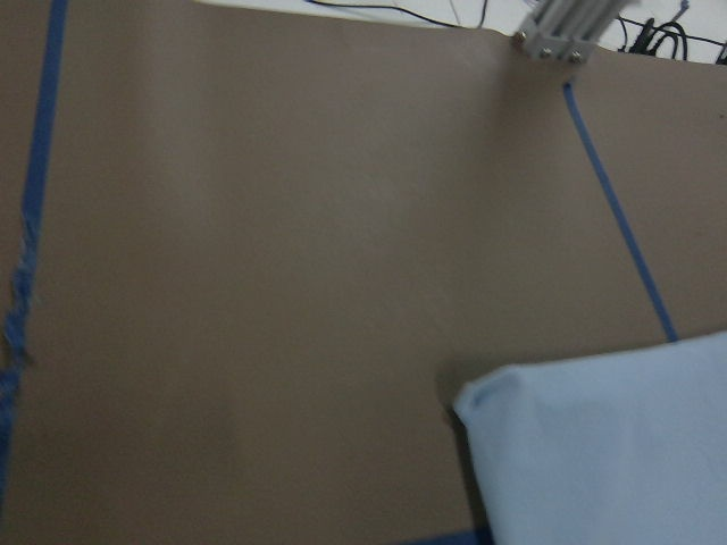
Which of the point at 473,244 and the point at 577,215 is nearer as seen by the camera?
the point at 473,244

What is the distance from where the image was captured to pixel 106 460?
0.232 meters

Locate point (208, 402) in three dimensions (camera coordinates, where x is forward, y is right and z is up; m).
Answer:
(0.256, -0.075, -0.062)

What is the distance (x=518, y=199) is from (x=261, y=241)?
0.658 feet

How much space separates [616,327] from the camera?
0.380 meters

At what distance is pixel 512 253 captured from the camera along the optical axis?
37.1 centimetres

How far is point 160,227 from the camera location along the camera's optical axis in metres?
0.284

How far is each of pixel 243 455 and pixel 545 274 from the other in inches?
9.41

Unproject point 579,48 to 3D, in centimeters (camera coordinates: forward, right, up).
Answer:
(50.2, 20.6, 21.7)

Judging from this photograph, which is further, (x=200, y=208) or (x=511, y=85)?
(x=511, y=85)

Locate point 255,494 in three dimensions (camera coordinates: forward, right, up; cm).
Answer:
(24.8, -5.1, -10.3)

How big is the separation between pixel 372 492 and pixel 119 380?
0.134 meters

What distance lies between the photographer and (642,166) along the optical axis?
472 mm

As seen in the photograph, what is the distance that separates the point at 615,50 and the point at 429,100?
269 millimetres

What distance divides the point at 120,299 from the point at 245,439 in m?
0.093

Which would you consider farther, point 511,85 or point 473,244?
point 511,85

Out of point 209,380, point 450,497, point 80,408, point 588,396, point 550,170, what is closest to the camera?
point 80,408

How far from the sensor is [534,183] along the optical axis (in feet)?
1.341

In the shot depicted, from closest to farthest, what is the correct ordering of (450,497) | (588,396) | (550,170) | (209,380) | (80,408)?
1. (80,408)
2. (209,380)
3. (450,497)
4. (588,396)
5. (550,170)

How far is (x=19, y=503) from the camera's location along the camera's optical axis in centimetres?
21.4

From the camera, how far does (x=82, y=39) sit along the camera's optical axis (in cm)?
31.4

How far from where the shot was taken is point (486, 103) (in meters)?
0.426

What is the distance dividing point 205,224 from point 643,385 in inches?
12.16
